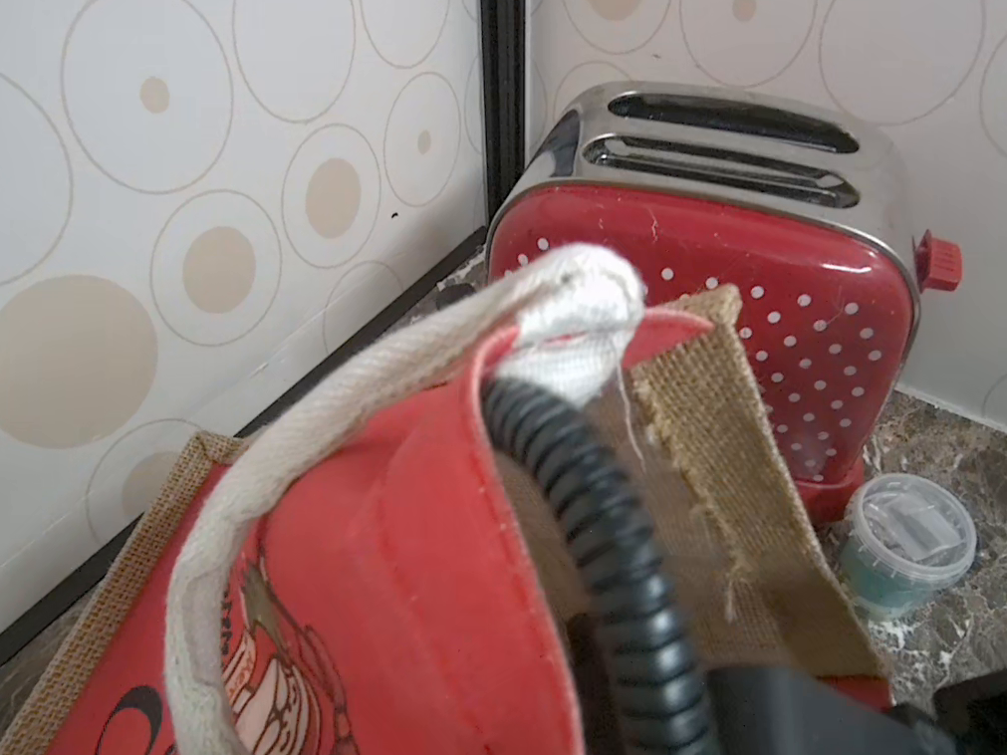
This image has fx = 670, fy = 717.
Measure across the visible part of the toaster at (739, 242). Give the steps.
True span ~ 24.9 cm
Edges: (566, 109), (900, 367)
Span in the image = sqrt((900 - 566)**2 + (367 - 109)**2) = 422 px
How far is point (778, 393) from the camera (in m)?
0.39
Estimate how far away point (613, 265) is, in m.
0.11
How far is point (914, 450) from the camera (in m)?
0.51
